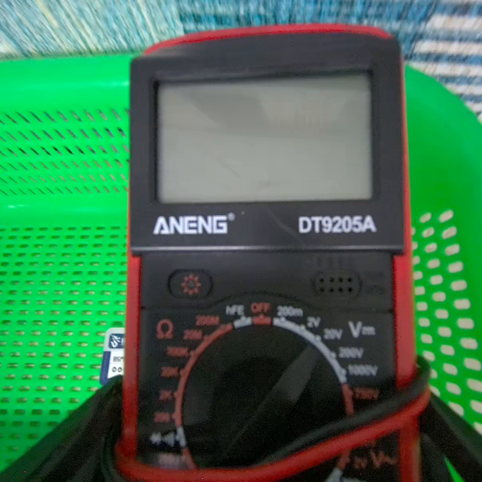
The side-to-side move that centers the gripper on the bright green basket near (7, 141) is 16 centimeters left.
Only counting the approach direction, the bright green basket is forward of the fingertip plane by 11 centimeters.
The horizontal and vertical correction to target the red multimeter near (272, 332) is 0 centimeters right and 3 centimeters up.
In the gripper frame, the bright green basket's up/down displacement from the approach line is 6 centimeters up.
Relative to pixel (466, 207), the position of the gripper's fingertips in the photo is lower.
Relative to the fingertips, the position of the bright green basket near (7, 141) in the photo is higher.
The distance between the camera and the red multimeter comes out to 8 centimeters.
